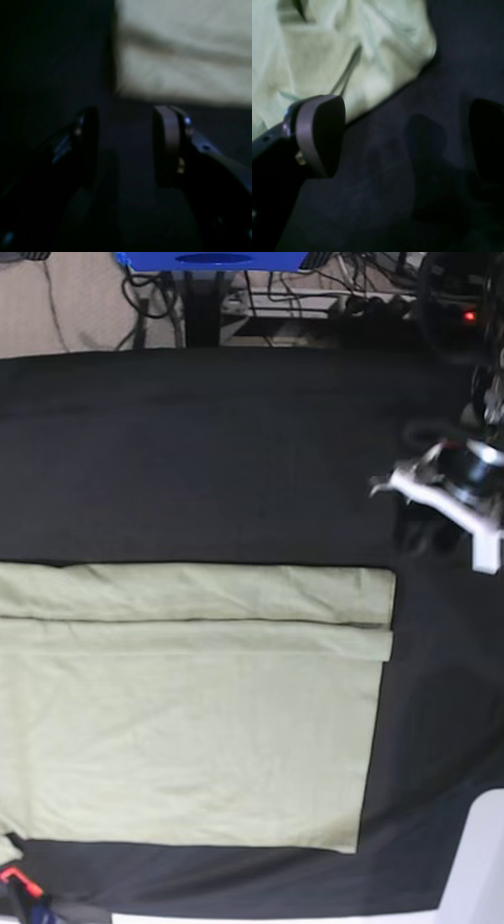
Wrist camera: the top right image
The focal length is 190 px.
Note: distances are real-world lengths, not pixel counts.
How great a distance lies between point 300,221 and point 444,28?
26.5 cm

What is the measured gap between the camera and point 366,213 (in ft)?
0.643

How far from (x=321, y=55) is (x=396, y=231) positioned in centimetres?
19.1

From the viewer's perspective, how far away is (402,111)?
0.566 ft

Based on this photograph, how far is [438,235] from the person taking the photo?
156 millimetres

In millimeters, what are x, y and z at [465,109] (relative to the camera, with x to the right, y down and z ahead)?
(69, -13, 143)

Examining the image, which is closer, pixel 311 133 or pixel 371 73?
pixel 311 133

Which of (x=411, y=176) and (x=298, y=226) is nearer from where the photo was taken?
(x=411, y=176)

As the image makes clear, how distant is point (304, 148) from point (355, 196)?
0.144 meters

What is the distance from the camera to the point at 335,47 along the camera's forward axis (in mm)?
207

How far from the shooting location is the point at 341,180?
0.212 m

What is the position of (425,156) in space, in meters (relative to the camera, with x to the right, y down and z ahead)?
(0.041, 0.026, 0.161)

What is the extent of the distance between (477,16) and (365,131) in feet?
0.456

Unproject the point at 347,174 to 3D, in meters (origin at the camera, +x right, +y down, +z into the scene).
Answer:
(-0.031, 0.051, 0.207)

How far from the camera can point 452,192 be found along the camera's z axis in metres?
0.149

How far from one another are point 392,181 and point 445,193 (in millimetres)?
50

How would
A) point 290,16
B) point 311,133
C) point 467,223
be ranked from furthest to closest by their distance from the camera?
point 290,16 → point 467,223 → point 311,133

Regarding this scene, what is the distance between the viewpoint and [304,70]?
0.216m

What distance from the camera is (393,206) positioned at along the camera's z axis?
0.588 ft

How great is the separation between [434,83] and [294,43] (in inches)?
5.70

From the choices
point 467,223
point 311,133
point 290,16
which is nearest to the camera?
point 311,133

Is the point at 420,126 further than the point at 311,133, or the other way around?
the point at 420,126

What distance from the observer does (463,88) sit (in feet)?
0.472
